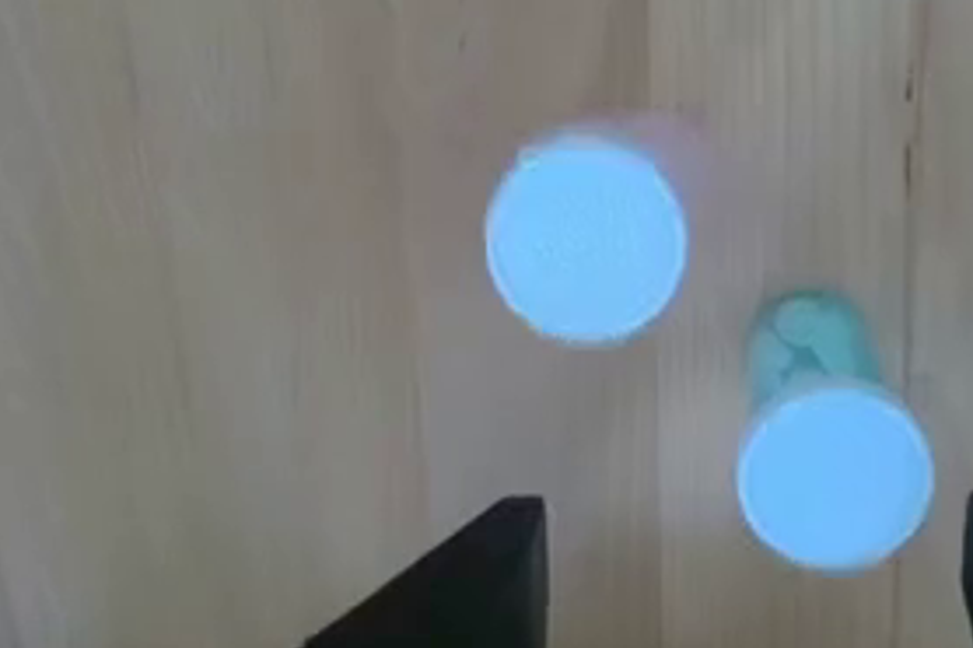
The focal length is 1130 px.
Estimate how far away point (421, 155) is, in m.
0.206
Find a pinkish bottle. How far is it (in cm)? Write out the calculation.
Position in the image: (582, 239)
Edge pixels: (588, 134), (588, 341)
Size in pixels = 341 − 134 = 207 px
Physical size ≈ 2.7 cm
Depth = focal length × physical size ÷ size in pixels = 1130 × 2.7 ÷ 207 = 14.7 cm
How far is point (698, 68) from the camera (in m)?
0.198
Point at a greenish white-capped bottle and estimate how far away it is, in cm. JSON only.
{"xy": [831, 453], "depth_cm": 15.0}
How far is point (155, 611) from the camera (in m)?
0.240
